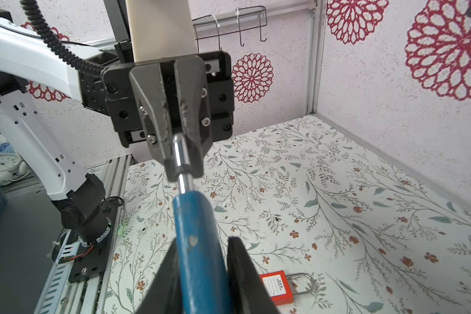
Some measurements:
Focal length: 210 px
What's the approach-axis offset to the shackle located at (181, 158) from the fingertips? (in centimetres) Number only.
1.4
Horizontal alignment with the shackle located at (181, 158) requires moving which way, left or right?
left
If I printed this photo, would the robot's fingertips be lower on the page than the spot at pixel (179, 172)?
yes
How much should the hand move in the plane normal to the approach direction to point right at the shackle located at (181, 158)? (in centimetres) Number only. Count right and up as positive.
-1.0, 3.6
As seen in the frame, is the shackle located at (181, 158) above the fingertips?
yes
